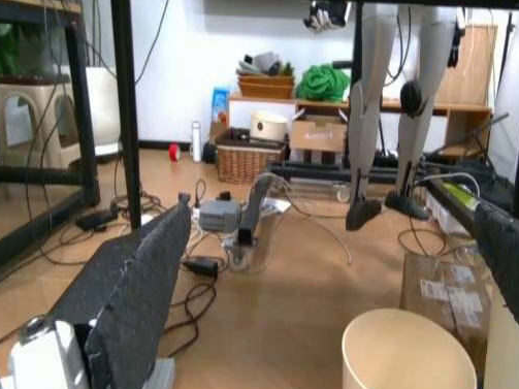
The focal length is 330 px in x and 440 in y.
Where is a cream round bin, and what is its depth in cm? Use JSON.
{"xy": [403, 381], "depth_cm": 70.0}
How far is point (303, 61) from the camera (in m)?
2.567
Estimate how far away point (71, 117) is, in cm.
211.2
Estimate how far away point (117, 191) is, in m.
1.958
